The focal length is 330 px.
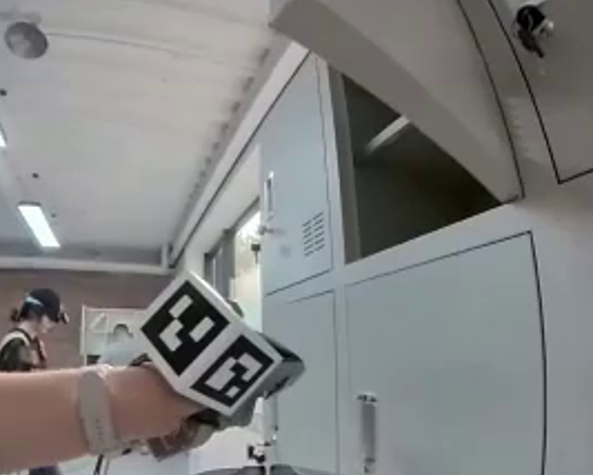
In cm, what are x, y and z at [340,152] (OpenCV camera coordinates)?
(7.2, -13.9, 54.7)

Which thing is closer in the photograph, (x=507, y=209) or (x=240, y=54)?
(x=507, y=209)

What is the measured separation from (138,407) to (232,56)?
2.08 meters

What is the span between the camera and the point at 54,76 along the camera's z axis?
1.75 metres

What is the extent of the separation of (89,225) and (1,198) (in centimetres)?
112.1

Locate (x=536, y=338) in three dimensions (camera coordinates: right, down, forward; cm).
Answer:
(19.5, 7.4, 23.2)

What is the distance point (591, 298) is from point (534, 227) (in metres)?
0.07

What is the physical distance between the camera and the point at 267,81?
1883mm

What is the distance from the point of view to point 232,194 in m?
2.95

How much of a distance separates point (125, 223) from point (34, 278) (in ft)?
4.90

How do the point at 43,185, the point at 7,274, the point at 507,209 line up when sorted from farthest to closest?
the point at 7,274 → the point at 43,185 → the point at 507,209

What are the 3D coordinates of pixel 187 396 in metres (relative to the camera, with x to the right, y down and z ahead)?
(-0.079, 0.114, 0.218)

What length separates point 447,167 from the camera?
574mm

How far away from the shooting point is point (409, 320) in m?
0.36

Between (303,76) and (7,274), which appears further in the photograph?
(7,274)

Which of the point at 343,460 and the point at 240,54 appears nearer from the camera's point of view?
the point at 343,460

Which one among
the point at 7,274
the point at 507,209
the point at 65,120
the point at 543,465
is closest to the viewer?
the point at 543,465

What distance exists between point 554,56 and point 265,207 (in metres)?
0.62

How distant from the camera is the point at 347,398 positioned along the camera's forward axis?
16.76 inches

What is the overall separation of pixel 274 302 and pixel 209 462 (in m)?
1.44

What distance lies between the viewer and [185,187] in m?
3.31

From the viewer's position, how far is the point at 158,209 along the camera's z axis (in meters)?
3.66

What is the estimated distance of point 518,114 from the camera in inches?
10.91
